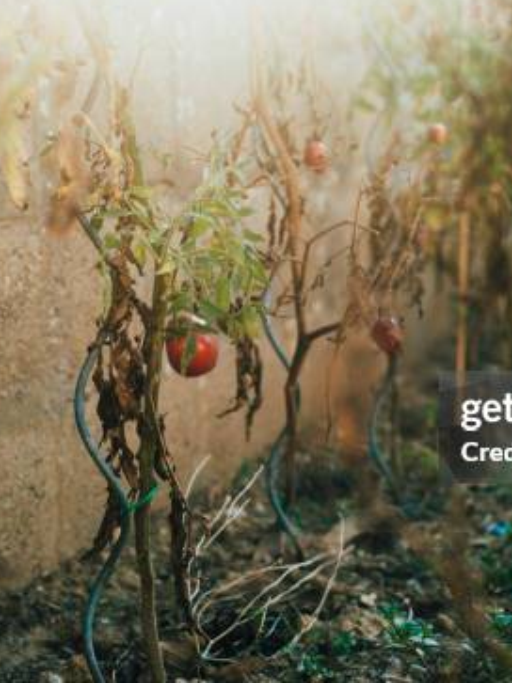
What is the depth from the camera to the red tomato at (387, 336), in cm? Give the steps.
Edge pixels: (387, 317), (387, 355)
True size across the view ≈ 7.7 cm
Size in the image = 355 - 317 = 38 px
Focal length ≈ 1230 px
Distance from the camera = focal length * true size / size in the image = 1230 * 7.7 / 38 = 249.2 cm
